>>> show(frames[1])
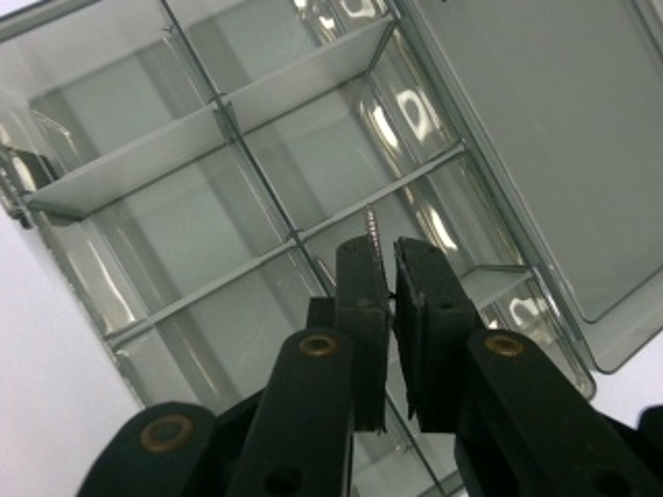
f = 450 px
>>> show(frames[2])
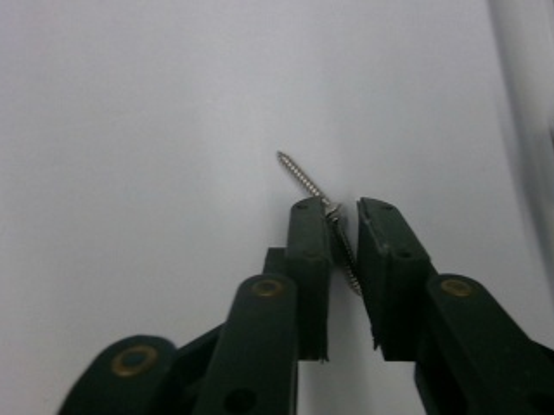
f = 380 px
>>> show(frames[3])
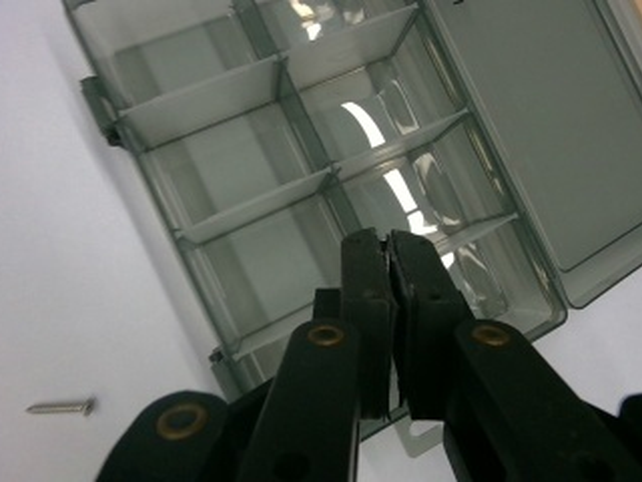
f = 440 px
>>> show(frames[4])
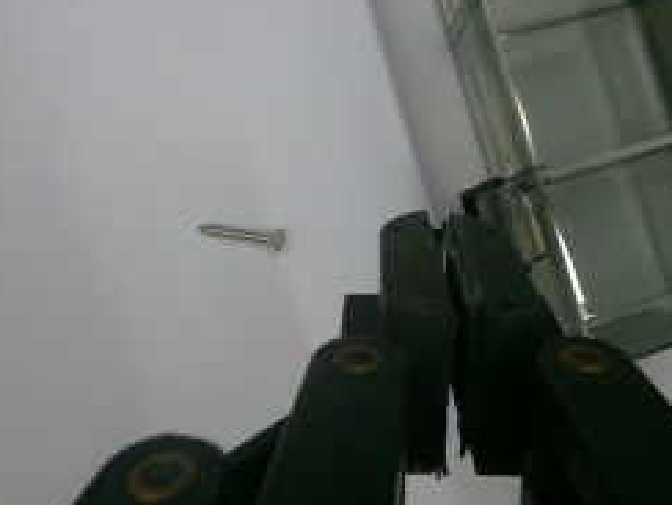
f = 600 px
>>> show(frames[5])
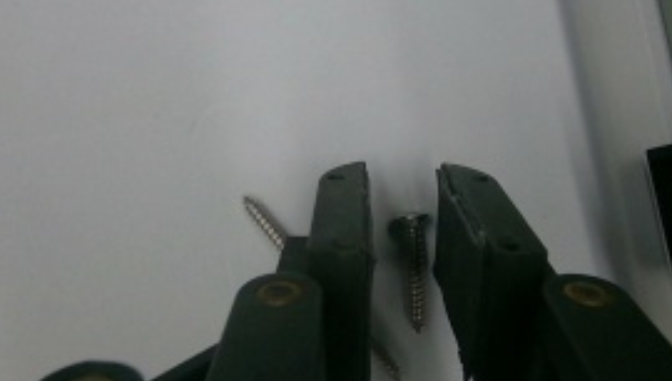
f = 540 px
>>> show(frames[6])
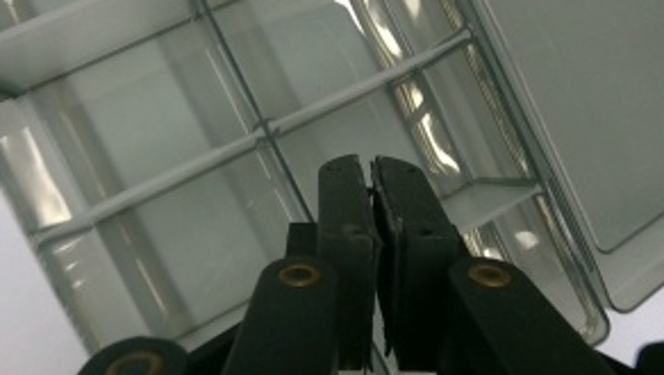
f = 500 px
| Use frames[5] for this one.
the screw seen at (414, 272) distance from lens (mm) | 112 |
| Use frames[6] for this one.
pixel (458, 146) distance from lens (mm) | 179 |
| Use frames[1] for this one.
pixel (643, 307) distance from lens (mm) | 183 |
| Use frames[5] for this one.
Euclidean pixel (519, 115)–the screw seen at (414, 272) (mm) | 40 |
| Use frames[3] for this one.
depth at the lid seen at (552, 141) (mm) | 222 |
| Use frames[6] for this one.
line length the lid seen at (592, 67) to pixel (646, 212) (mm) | 58 |
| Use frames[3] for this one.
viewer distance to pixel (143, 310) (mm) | 194 |
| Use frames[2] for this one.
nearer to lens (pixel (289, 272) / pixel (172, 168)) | pixel (289, 272) |
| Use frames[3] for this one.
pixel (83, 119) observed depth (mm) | 198 |
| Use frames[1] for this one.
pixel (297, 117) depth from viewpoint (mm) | 182 |
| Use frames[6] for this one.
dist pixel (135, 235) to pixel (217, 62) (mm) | 64 |
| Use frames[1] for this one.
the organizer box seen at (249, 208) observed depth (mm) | 179 |
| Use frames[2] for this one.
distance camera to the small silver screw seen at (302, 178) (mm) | 112 |
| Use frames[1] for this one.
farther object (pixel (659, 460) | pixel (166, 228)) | pixel (166, 228) |
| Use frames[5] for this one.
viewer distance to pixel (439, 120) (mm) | 113 |
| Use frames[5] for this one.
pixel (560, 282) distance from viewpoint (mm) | 68 |
